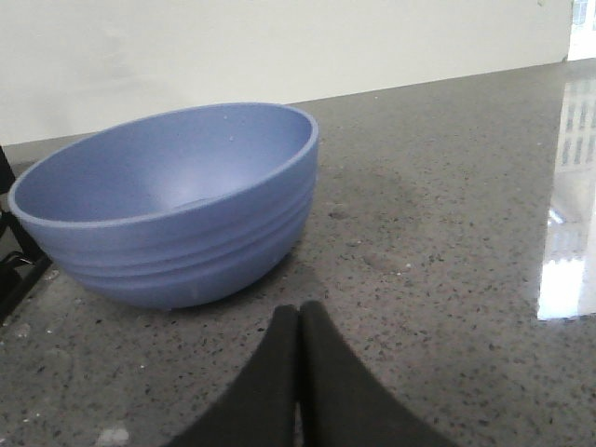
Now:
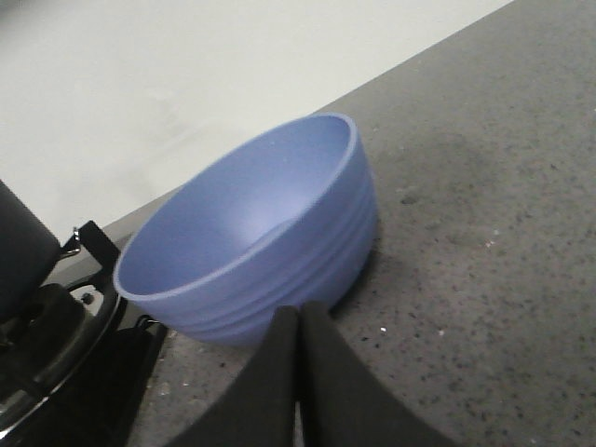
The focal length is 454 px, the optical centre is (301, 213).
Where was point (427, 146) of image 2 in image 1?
[365, 173]
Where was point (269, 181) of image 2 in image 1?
[207, 152]
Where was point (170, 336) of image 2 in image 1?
[46, 278]
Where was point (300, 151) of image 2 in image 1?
[249, 133]
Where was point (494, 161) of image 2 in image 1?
[421, 204]
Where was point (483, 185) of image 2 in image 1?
[407, 222]
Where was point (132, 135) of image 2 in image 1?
[67, 61]
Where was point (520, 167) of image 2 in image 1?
[442, 215]
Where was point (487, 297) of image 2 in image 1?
[387, 319]
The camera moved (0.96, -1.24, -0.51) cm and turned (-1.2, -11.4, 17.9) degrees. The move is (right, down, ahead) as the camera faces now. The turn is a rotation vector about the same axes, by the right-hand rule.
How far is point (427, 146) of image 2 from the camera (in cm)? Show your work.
Same point in image 1: (365, 173)
Lens distortion: small
Corrected for the turn = (365, 173) rotated by (1.2, 11.4, -17.9) degrees = (442, 128)
Shift in y = 128 − 146 = -18 px
Pixels from centre = 128 − 213 = -85 px
Depth = (focal length × move down − pixels from centre × move ahead) ÷ shift = (454 × (-1.24) − (-85) × (-0.51)) ÷ (-18) = (-562.96 − 43.35) ÷ (-18) = -606.31 ÷ (-18) = 33.7 cm
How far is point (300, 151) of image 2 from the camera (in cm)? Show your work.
Same point in image 1: (249, 133)
Lens distortion: small
Corrected for the turn = (249, 133) rotated by (1.2, 11.4, -17.9) degrees = (315, 130)
Shift in y = 130 − 151 = -21 px
Pixels from centre = 130 − 213 = -83 px
Depth = (focal length × move down − pixels from centre × move ahead) ÷ shift = (454 × (-1.24) − (-83) × (-0.51)) ÷ (-21) = (-562.96 − 42.33) ÷ (-21) = -605.29 ÷ (-21) = 28.8 cm
